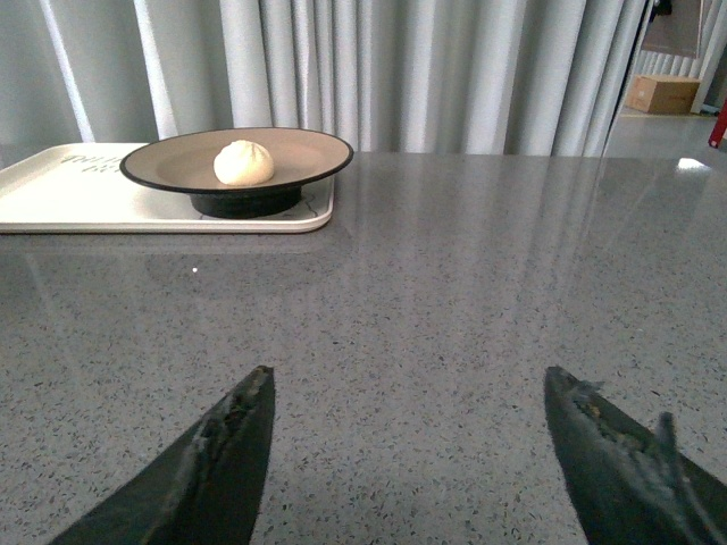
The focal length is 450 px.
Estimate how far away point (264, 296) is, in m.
0.327
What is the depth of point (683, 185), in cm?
56.0
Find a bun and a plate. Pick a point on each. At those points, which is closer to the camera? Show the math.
Bun: at (242, 162), depth ≈ 43.3 cm
Plate: at (308, 152), depth ≈ 51.1 cm
Depths: 43.3 < 51.1
Closer to the camera: bun
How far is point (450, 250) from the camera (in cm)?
39.8
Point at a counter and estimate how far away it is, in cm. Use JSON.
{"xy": [454, 307], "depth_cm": 31.9}
